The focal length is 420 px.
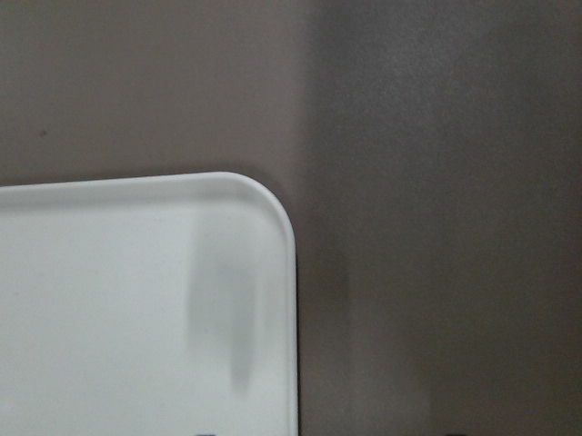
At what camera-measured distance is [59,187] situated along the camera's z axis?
21.4cm

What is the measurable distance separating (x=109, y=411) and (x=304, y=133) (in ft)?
0.533

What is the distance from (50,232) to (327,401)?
164 millimetres

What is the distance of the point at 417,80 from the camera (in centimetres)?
18.3

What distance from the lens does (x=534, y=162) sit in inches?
6.68

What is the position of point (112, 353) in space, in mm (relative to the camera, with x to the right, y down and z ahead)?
(-88, 67, 205)

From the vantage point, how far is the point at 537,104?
171 millimetres

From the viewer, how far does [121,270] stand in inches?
8.19

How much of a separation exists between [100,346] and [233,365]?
0.229 ft

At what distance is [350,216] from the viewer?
0.606ft

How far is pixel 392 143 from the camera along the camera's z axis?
18.3 centimetres

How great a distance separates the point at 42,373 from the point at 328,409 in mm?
147

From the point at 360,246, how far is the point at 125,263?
0.116 m

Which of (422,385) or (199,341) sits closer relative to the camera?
(422,385)

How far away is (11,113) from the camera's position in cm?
23.3

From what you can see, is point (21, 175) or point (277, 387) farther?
point (21, 175)

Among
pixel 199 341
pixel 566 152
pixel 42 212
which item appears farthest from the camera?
pixel 42 212

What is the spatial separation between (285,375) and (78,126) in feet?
0.541

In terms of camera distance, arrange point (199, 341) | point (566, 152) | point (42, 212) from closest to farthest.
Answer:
point (566, 152) < point (199, 341) < point (42, 212)

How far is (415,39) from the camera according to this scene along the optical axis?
0.185 m

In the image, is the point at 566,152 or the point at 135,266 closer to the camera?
the point at 566,152

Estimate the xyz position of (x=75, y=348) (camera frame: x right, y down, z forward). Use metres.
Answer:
(-0.108, 0.066, 0.210)

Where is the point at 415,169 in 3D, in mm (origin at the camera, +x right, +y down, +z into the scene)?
(53, -20, 180)
